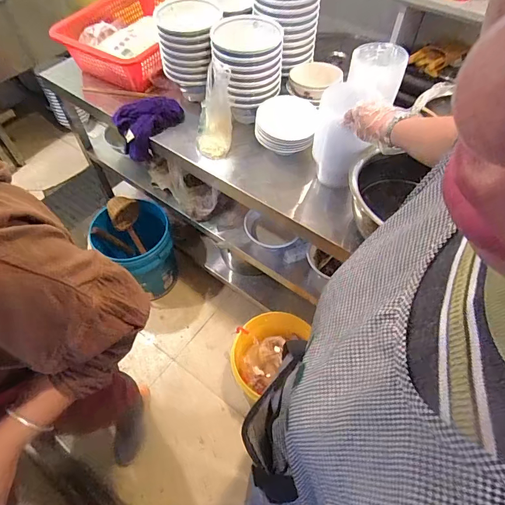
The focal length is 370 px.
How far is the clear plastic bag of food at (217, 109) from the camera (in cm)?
104.1
